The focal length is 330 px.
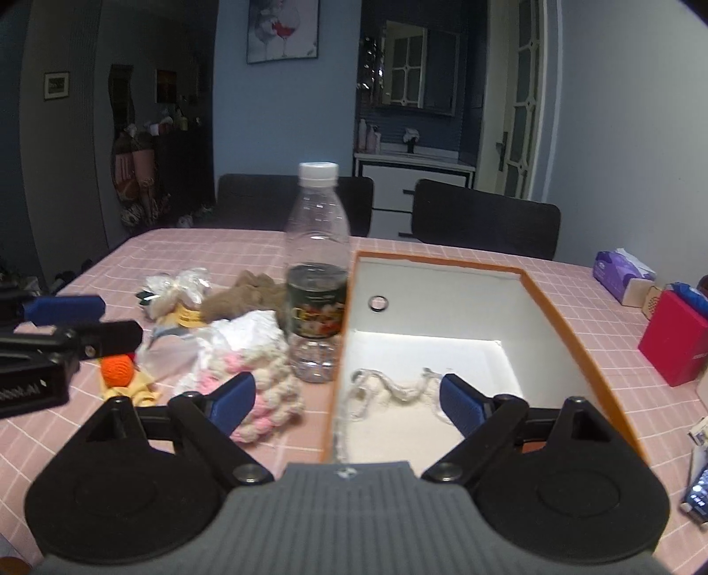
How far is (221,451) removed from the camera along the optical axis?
0.220ft

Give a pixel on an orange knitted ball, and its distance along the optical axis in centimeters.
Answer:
[117,370], 28.7 centimeters

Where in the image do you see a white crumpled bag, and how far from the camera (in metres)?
(177, 288), 0.423 metres

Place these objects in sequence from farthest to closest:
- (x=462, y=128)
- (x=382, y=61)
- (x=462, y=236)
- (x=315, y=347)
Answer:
(x=462, y=128) > (x=382, y=61) > (x=462, y=236) > (x=315, y=347)

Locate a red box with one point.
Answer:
(675, 341)

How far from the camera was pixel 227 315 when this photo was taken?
362mm

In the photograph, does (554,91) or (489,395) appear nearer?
(489,395)

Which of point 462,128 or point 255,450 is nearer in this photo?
point 255,450

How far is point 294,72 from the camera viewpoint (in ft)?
5.16

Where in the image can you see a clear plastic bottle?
[317,274]

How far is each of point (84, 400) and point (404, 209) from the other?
1980 millimetres

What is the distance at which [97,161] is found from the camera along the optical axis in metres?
1.94

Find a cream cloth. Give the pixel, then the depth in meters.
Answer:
[398,412], 0.314 meters

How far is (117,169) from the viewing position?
2.25 metres

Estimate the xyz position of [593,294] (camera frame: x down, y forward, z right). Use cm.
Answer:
(-1.4, 56.6, 51.9)

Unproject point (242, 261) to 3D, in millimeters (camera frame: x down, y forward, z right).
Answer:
(-75, 599, -201)

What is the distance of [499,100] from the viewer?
4.990 ft

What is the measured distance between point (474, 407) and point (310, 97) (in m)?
1.98

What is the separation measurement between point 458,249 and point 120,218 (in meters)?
2.89

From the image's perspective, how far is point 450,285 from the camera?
38.3cm

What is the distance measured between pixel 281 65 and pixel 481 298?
6.180 ft

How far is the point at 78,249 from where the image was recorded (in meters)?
1.92

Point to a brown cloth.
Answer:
(248,297)
